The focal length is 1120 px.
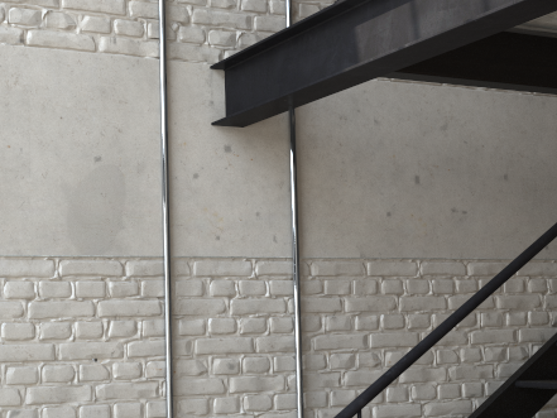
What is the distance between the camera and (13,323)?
402cm

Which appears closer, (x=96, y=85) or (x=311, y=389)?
(x=96, y=85)

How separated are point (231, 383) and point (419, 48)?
1.71m

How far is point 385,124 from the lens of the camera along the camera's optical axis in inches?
193

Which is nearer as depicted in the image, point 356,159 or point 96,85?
point 96,85

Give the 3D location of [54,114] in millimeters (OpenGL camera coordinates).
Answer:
(-836, 354, -4179)

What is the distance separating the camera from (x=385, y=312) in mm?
4812

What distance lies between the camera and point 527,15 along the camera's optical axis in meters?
3.01

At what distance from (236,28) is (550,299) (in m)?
1.97

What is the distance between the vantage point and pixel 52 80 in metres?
4.19

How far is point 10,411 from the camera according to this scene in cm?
399

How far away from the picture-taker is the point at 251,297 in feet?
14.8

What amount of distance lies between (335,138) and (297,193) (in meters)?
0.33

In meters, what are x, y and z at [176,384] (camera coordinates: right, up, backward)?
(-0.40, -0.68, -4.30)

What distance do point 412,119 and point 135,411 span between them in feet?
5.89

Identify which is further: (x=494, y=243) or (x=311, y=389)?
(x=494, y=243)

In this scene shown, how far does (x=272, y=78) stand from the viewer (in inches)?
165

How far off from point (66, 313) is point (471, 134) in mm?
2080

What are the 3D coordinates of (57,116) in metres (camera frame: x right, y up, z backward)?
(-0.83, 0.34, -4.18)

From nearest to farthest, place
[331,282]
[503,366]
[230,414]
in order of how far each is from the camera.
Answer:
[230,414] → [331,282] → [503,366]

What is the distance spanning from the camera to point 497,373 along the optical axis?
5.07 m

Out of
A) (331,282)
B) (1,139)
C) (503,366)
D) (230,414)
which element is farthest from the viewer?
(503,366)

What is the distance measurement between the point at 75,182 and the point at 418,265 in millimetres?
1598
